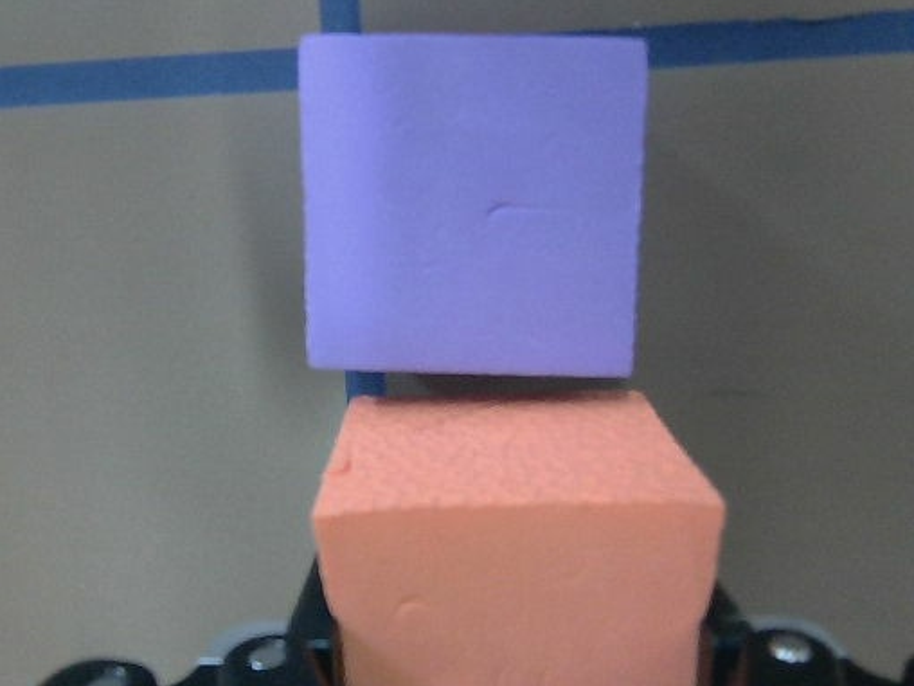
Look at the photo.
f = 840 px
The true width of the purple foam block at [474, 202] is 58 mm.
